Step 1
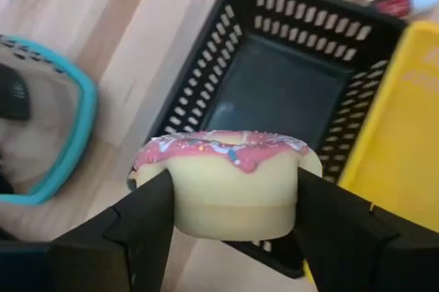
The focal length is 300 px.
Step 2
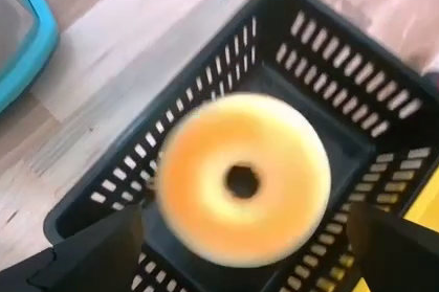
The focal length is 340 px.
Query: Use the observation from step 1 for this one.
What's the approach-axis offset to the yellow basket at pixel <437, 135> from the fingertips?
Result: around 9.7cm
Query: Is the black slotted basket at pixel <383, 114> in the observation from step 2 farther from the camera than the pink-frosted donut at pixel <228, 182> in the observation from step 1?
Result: yes
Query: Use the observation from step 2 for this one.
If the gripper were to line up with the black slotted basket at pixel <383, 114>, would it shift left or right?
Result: right
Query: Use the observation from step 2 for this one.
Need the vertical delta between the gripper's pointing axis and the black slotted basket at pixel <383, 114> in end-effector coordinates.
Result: 1.7cm up
